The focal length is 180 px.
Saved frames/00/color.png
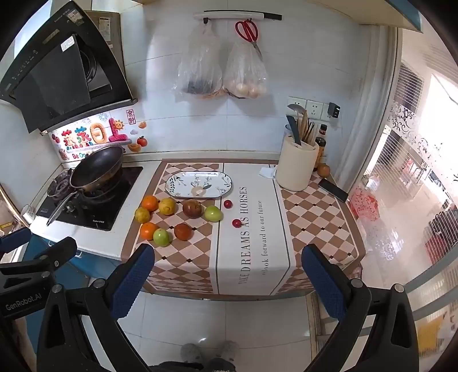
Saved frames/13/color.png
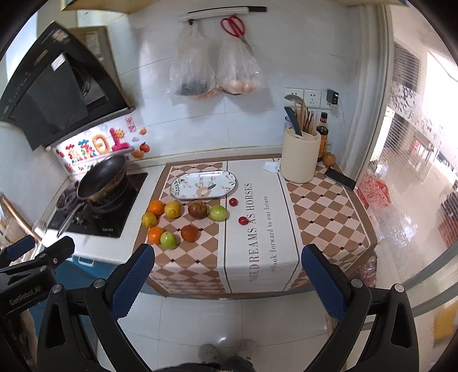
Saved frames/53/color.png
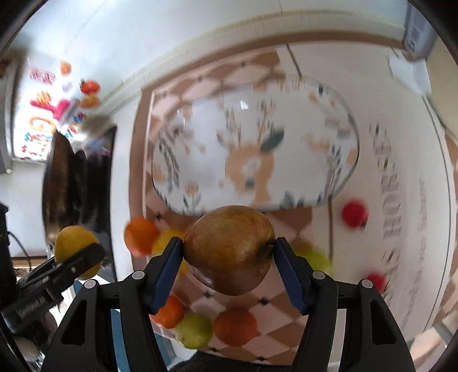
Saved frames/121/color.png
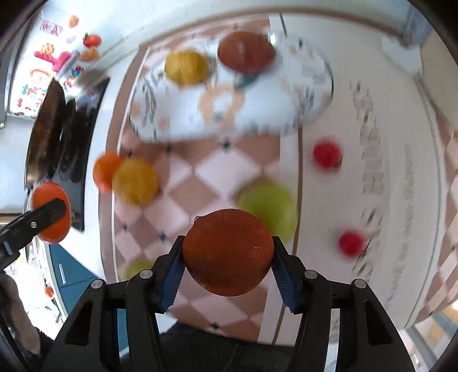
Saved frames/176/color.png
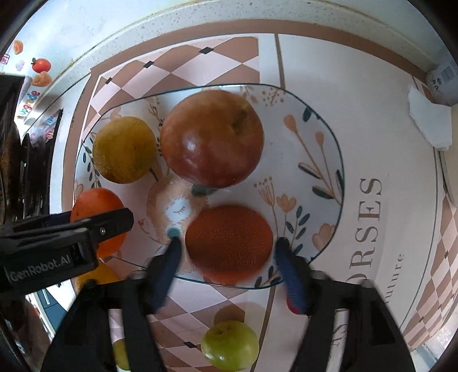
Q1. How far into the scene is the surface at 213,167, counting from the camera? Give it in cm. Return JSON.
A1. {"result_cm": 9.4}

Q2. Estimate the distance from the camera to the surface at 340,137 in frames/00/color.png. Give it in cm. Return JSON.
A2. {"result_cm": 77.3}

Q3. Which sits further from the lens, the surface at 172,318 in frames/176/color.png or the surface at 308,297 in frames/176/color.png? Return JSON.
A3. {"result": "surface at 172,318 in frames/176/color.png"}

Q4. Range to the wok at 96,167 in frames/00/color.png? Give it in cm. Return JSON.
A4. {"result_cm": 72.8}

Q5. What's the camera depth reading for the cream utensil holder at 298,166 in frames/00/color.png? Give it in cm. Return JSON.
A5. {"result_cm": 64.6}

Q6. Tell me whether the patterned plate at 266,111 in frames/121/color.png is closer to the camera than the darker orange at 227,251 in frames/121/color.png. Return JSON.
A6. {"result": false}

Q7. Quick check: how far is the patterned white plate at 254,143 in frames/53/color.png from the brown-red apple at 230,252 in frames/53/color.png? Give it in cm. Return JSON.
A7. {"result_cm": 15.4}

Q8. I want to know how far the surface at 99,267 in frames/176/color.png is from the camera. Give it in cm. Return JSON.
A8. {"result_cm": 15.1}

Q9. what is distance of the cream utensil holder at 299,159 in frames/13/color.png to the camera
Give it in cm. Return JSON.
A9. {"result_cm": 62.8}

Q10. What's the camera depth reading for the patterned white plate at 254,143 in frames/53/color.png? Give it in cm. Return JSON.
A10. {"result_cm": 21.4}

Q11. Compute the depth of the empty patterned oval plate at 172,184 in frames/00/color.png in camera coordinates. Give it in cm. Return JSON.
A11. {"result_cm": 73.5}

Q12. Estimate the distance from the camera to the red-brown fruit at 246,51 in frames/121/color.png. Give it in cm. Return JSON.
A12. {"result_cm": 13.8}

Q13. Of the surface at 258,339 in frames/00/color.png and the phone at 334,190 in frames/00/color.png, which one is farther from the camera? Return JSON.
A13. {"result": "surface at 258,339 in frames/00/color.png"}

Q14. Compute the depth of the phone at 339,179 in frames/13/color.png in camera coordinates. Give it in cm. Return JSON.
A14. {"result_cm": 68.7}

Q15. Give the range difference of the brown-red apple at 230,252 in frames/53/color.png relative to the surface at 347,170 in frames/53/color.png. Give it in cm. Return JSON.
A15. {"result_cm": -5.1}

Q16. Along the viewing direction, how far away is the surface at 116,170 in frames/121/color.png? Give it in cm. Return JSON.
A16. {"result_cm": 22.4}

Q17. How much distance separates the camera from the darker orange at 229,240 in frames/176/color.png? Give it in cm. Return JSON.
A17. {"result_cm": 9.5}

